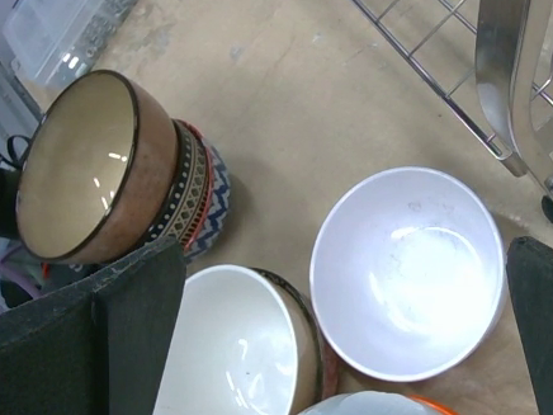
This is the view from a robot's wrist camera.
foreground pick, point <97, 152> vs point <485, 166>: Point <485, 166>
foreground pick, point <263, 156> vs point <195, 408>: Point <195, 408>
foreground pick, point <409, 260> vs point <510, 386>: Point <510, 386>
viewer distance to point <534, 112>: 0.305 m
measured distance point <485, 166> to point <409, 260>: 0.073 m
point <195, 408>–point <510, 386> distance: 0.184 m
